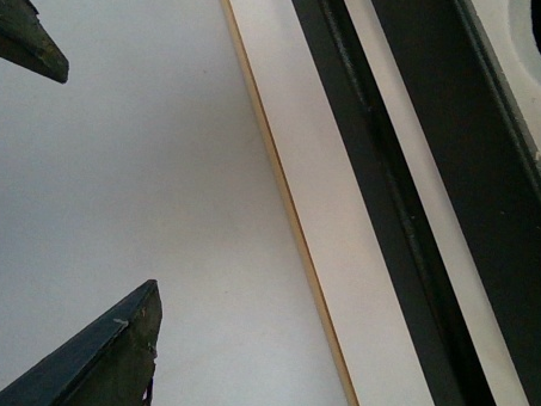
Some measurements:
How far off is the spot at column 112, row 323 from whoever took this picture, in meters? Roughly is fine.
0.09 meters
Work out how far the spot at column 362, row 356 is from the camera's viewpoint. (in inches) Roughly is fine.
9 inches
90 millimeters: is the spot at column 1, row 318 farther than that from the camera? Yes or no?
Yes
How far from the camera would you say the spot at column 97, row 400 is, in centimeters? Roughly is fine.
8 centimeters
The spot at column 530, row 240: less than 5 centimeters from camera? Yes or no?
No
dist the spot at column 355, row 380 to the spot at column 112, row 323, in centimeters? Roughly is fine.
18 centimeters
